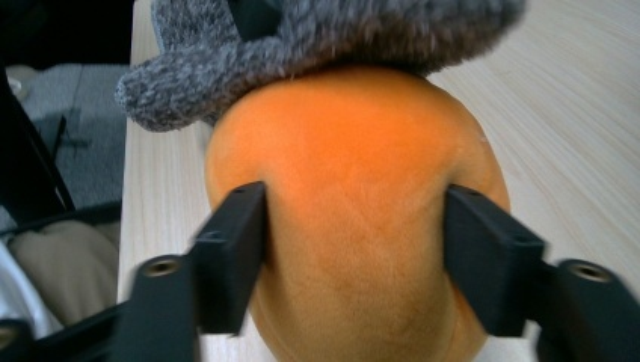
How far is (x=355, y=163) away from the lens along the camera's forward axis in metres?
0.083

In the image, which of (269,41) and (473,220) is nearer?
(473,220)

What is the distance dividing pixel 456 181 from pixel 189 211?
167 millimetres

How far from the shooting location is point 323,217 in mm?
79

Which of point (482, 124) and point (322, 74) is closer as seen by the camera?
point (322, 74)

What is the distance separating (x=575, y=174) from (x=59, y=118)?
1507 mm

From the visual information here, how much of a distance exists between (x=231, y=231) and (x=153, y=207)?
0.539 ft

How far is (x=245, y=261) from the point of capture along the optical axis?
7.2cm

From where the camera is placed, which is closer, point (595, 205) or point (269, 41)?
point (269, 41)

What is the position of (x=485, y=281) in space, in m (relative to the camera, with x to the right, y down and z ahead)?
(0.037, 0.022, 0.072)

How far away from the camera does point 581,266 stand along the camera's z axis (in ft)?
0.216

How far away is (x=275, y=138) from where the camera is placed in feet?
0.289

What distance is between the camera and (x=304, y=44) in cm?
10.2

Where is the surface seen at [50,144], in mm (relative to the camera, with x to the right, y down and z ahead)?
(-923, -127, 1115)

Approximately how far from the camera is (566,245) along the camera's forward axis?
0.193 metres

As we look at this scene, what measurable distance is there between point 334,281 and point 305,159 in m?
0.031

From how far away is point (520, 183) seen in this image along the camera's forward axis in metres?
0.222

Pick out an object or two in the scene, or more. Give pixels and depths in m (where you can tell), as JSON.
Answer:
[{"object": "orange plush ball", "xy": [355, 249], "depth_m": 0.078}, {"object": "grey fuzzy cloth", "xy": [332, 46]}]
